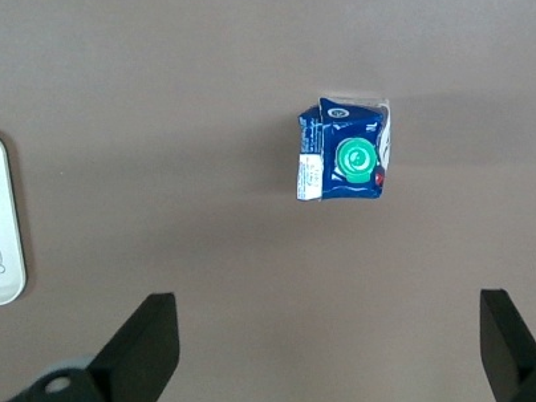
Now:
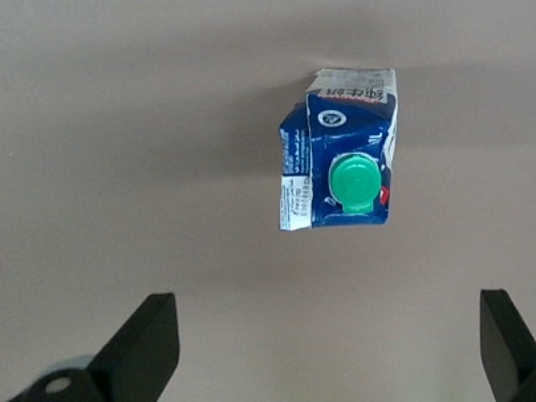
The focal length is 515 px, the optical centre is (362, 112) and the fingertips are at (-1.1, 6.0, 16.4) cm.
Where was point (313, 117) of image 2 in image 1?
[324, 111]
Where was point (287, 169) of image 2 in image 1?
[304, 148]
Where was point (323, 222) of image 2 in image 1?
[330, 193]
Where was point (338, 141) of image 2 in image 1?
[343, 128]
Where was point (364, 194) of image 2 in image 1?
[363, 169]
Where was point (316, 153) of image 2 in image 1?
[326, 137]
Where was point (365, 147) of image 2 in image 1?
[364, 134]
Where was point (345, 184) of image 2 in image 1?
[348, 161]
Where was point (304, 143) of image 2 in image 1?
[317, 128]
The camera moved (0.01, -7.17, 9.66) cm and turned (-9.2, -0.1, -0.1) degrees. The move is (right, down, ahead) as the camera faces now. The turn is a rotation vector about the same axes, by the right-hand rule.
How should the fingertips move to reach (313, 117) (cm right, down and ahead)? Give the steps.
Same point in image 1: (324, 111)
Lens distortion: small
Corrected for the turn = (324, 111) rotated by (9.2, 0.1, 0.1) degrees = (324, 28)
Parallax in y = 28 - 117 = -89 px
Pixels from centre = 28 - 112 = -84 px
Depth = (focal length × move down - pixels from centre × move ahead) / parallax = (515 × (-7.17) - (-84) × 9.66) / (-89) = (-3692.55 - (-811.44)) / (-89) = -2881.11 / (-89) = 32.4 cm
Right of the camera = (x - centre x) × depth / focal length = (313 - 362) × 32.4 / 515 = -3.1 cm
Down from the camera = (y - centre y) × depth / focal length = (117 - 112) × 32.4 / 515 = 0.3 cm
Offset = (right, down, depth) - fingertips = (-3.1, 0.3, 32.4) - (-1.1, 6.0, 16.4) = (-2.0, -5.7, 16.0) cm
Would the fingertips close on that exact spot? no
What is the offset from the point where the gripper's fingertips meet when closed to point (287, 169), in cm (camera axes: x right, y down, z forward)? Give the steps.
Same point in image 1: (304, 148)
Lens distortion: small
Corrected for the turn = (304, 148) rotated by (9.2, 0.1, 0.1) degrees = (305, 65)
Parallax in y = 65 - 169 = -104 px
Pixels from centre = 65 - 112 = -47 px
Depth = (focal length × move down - pixels from centre × move ahead) / parallax = (515 × (-7.17) - (-47) × 9.66) / (-104) = (-3692.55 - (-454.02)) / (-104) = -3238.53 / (-104) = 31.1 cm
Right of the camera = (x - centre x) × depth / focal length = (287 - 362) × 31.1 / 515 = -4.5 cm
Down from the camera = (y - centre y) × depth / focal length = (169 - 112) × 31.1 / 515 = 3.4 cm
Offset = (right, down, depth) - fingertips = (-4.5, 3.4, 31.1) - (-1.1, 6.0, 16.4) = (-3.4, -2.6, 14.7) cm
Would the fingertips close on that exact spot? no
